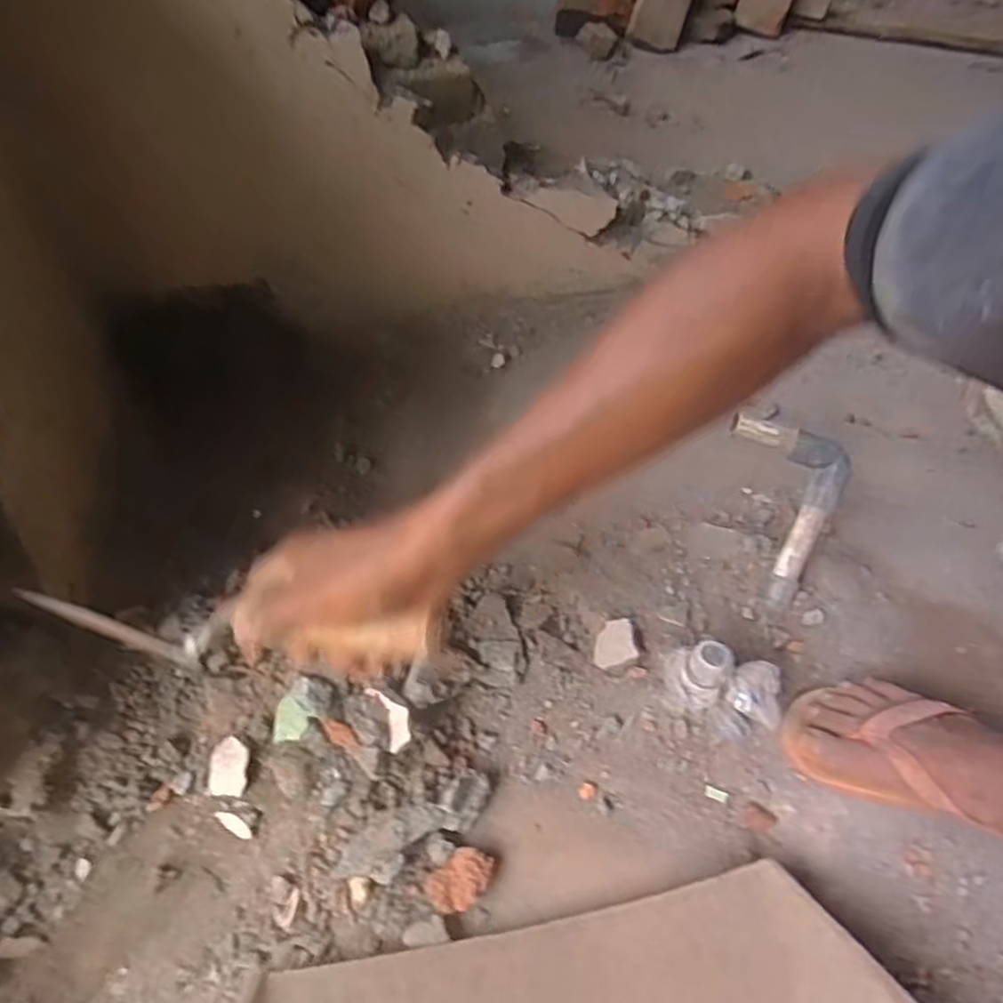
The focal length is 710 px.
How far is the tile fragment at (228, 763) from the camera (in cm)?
50.5
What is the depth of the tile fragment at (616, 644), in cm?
58.6
